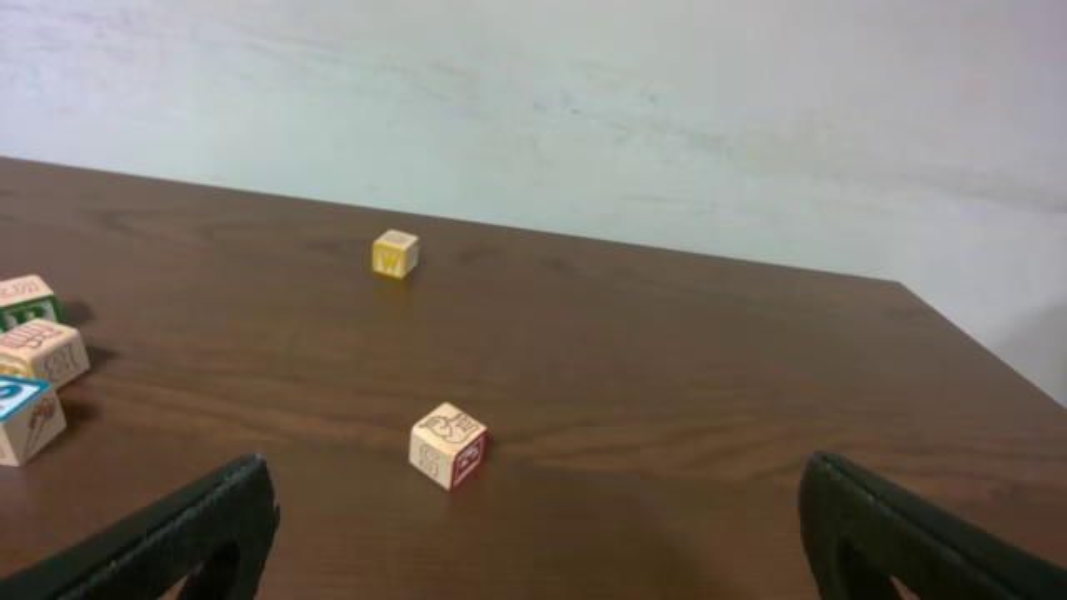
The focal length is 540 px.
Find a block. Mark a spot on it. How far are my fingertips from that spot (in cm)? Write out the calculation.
Where the fingertips would meet: at (527, 496), depth ≈ 9.5 cm
Block: at (445, 455), depth ≈ 28.2 cm
Forward = object depth − fingertip depth = 28.2 − 9.5 = 18.7 cm
Right of the fingertips ≈ -4.3 cm
Down from the fingertips ≈ 4.8 cm
Straight-line distance = √(forward² + right² + down²) = √(18.7² + (-4.3)² + 4.8²) = 19.8 cm
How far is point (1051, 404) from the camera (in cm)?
49.8
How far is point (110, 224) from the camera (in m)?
0.473
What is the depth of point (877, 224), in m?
0.670
